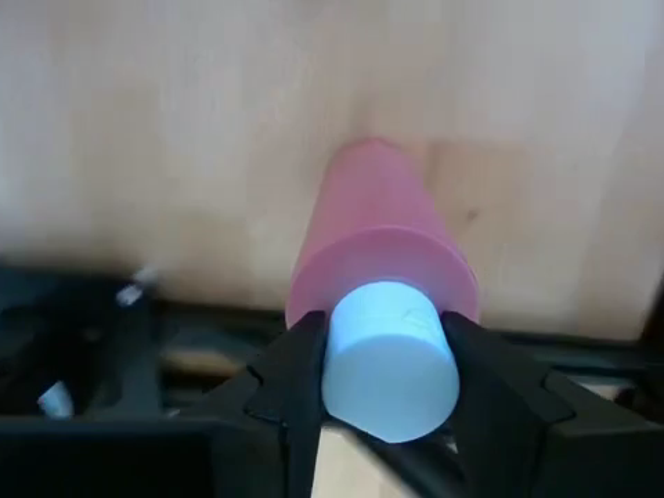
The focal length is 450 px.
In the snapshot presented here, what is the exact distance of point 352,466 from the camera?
1.023 feet

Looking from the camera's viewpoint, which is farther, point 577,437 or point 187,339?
point 187,339

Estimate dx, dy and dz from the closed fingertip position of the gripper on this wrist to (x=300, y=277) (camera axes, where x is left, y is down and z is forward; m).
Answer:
(0.019, -0.013, -0.003)

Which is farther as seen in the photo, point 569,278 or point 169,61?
point 569,278

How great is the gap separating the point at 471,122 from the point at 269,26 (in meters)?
0.107

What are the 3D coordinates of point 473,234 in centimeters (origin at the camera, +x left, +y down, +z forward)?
(-7.7, -0.8, 24.2)

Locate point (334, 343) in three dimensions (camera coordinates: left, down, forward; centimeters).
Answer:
(0.0, 1.9, 8.8)

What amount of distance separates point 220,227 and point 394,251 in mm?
170

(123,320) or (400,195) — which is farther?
(123,320)

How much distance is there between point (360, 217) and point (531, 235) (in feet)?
0.533

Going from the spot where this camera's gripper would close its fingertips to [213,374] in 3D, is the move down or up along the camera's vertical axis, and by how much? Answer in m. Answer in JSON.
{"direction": "down", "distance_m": 0.058}

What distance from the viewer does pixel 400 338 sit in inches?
3.19

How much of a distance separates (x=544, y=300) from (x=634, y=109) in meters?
0.108

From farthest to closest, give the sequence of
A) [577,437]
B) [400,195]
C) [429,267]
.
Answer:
[400,195]
[429,267]
[577,437]

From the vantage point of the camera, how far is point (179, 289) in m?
0.272

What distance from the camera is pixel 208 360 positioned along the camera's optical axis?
27.4cm

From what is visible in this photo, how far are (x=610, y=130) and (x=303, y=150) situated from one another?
0.498 feet

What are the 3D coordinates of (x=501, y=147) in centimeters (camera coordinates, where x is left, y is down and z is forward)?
(-8.5, -5.1, 22.3)

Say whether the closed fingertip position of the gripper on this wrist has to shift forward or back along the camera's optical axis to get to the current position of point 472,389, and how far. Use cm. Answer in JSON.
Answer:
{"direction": "back", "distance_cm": 2.8}

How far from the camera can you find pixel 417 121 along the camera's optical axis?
8.72 inches

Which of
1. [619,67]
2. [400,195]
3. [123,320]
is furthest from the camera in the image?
[123,320]

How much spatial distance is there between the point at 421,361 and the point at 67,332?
23.1cm

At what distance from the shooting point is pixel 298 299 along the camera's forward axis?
0.354 feet

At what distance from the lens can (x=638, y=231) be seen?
0.234m

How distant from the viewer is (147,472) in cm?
3.6

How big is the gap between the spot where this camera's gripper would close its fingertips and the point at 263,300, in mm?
170

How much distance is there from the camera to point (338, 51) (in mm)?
212
